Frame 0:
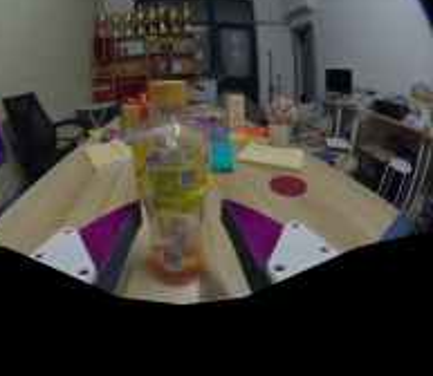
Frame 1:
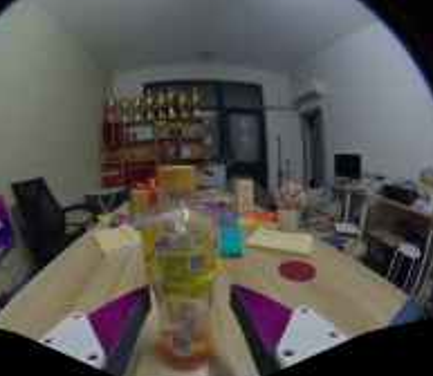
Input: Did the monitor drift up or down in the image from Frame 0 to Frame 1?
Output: Down.
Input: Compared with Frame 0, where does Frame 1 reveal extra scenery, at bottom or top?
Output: Top.
